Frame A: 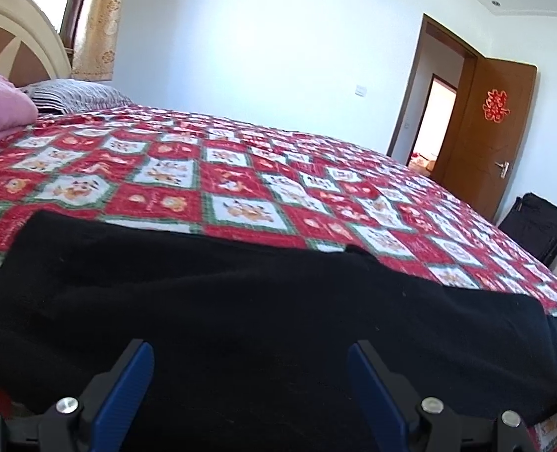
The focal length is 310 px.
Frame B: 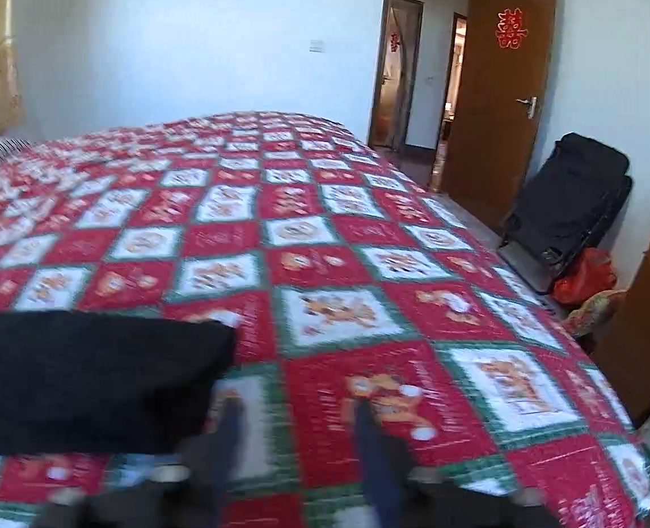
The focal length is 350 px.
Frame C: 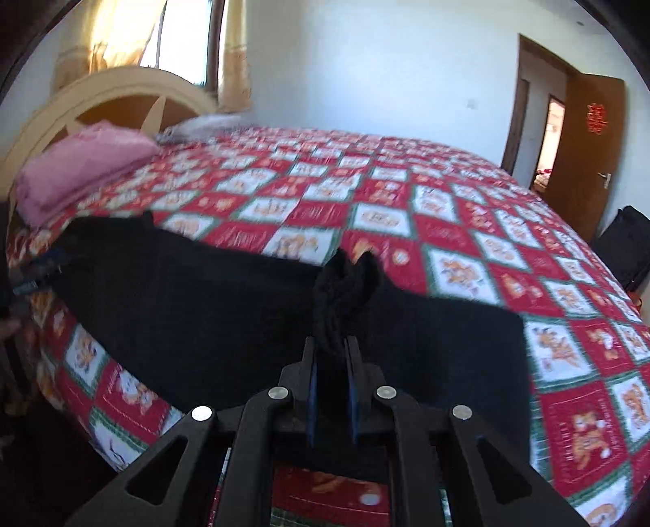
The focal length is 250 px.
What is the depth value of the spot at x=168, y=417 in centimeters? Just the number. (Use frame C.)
13.2
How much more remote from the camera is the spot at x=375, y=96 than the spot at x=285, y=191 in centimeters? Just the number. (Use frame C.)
136.4
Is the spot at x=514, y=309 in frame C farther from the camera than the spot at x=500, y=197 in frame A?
nope
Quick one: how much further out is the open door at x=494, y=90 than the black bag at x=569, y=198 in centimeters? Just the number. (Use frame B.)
59.1
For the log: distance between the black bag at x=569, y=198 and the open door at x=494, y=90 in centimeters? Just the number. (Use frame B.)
110.2
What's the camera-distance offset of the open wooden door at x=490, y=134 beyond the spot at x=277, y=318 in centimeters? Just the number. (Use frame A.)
212.5
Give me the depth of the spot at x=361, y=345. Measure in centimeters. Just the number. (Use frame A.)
10.0
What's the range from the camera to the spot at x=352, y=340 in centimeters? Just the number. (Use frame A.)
16.6
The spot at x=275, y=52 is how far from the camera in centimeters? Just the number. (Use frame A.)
213.5
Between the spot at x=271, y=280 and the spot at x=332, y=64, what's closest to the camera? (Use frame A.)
spot at x=271, y=280
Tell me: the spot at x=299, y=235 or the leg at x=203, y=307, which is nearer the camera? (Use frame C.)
leg at x=203, y=307
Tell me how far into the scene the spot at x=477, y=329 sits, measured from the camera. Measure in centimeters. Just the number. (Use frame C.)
16.0
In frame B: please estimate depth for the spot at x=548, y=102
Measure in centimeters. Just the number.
176.3
